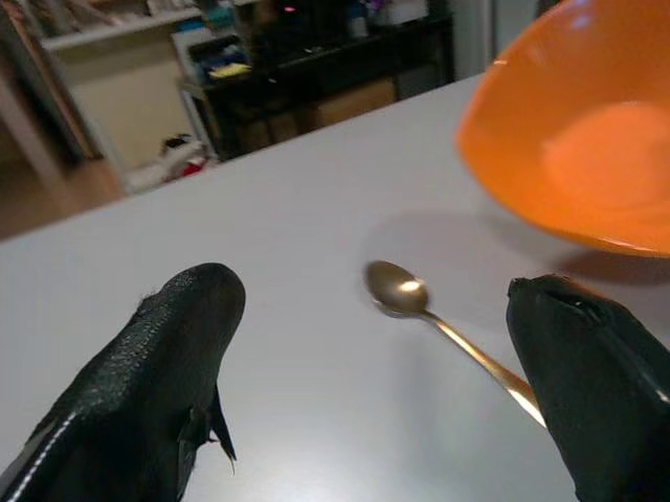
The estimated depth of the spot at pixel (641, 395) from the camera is 6.3 centimeters.
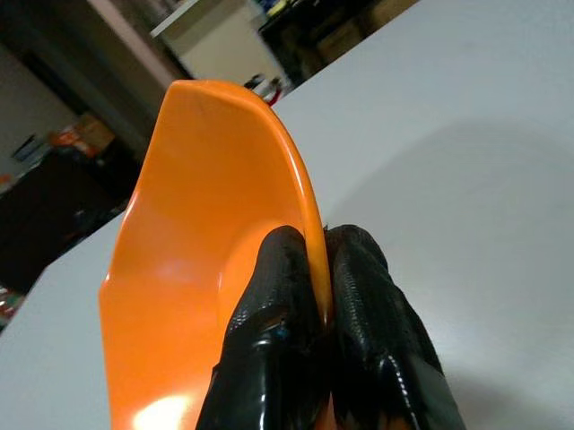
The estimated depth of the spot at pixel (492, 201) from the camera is 26.9 centimeters.
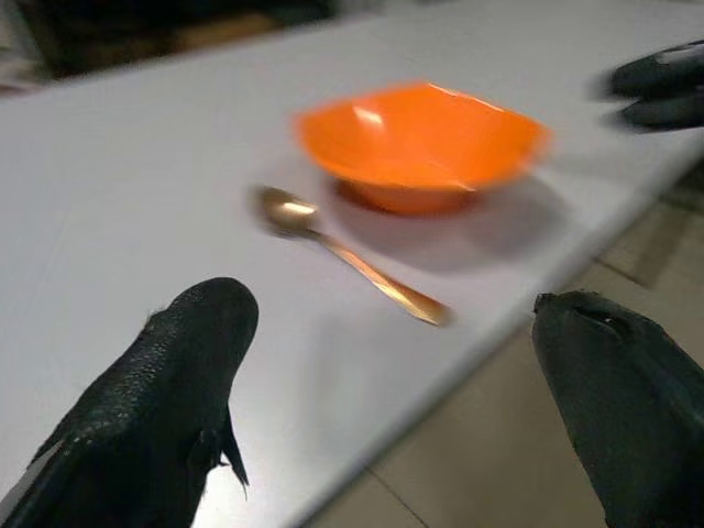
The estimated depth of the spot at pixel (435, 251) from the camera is 32.1 centimeters.
